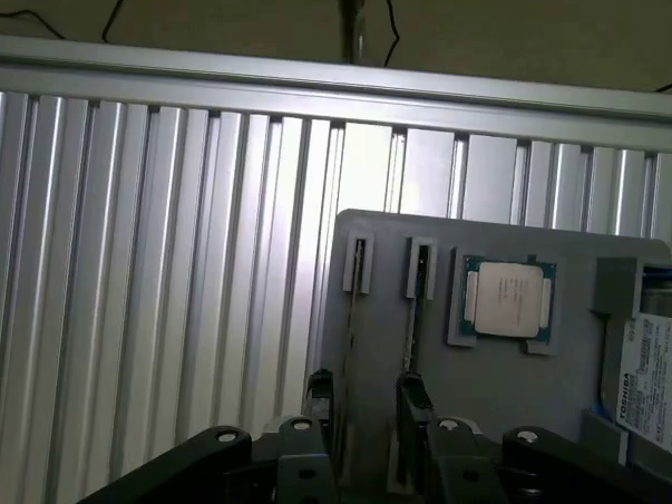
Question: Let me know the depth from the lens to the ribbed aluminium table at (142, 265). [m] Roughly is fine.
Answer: 0.28

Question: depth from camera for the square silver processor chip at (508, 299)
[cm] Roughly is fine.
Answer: 25

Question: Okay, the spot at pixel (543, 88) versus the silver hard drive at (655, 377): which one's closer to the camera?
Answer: silver hard drive at (655, 377)

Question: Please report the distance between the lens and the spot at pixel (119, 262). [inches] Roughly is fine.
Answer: 11

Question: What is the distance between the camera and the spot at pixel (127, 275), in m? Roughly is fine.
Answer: 0.28

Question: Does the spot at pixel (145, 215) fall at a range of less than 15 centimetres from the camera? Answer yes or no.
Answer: No.

